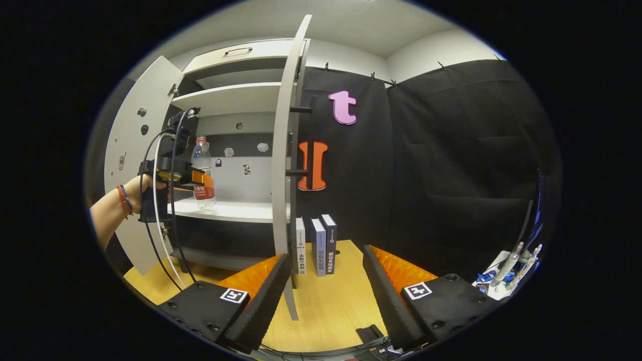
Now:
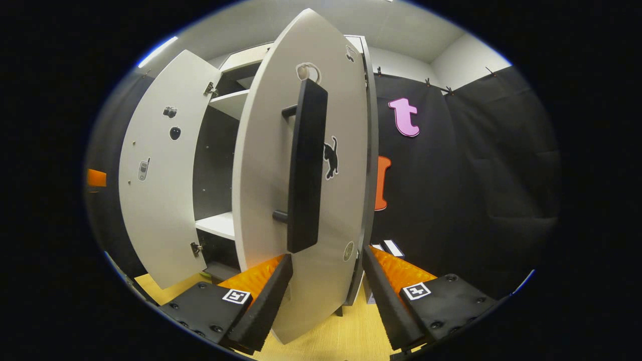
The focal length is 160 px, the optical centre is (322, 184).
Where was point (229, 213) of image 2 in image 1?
[187, 199]
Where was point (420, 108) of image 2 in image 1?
[360, 99]
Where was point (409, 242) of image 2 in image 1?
[351, 219]
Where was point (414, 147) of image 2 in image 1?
[350, 134]
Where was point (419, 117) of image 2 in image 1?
[358, 107]
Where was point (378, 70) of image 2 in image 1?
[326, 65]
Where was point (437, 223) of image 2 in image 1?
[376, 201]
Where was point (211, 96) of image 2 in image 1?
[173, 96]
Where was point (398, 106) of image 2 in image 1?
[337, 97]
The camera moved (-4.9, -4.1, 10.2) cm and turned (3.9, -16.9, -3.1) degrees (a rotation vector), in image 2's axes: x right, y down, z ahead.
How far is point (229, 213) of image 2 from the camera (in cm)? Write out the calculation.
In image 1: (187, 199)
Lens distortion: too large to triangulate
Depth ≈ 53.6 cm
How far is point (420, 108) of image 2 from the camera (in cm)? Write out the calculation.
In image 1: (360, 99)
Lens distortion: too large to triangulate
Depth ≈ 73.8 cm
